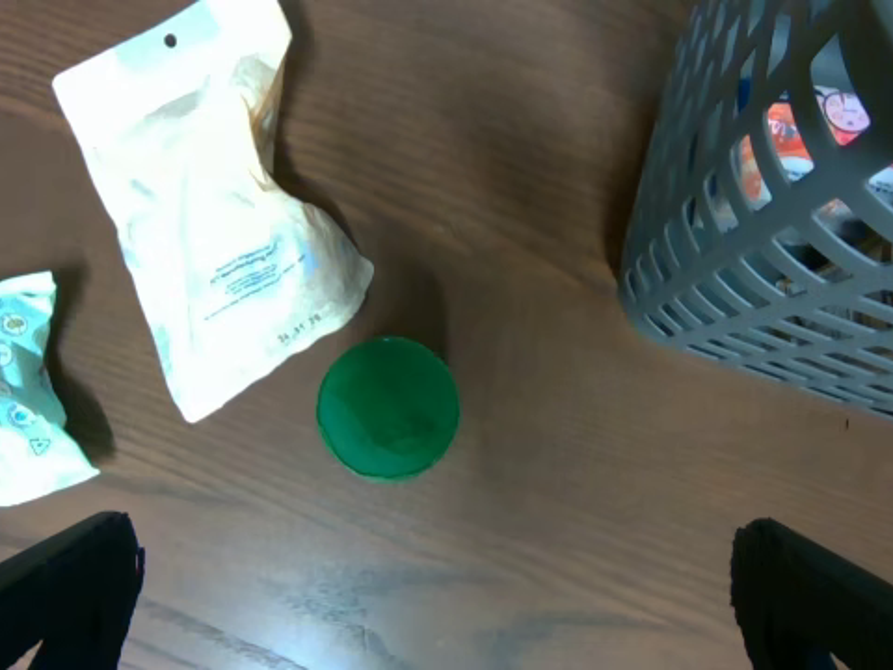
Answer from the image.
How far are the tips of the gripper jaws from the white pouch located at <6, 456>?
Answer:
The white pouch located at <6, 456> sits 29 centimeters from the gripper's fingertips.
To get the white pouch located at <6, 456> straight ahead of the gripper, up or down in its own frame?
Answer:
In the gripper's own frame, the vertical direction toward the white pouch located at <6, 456> is down.
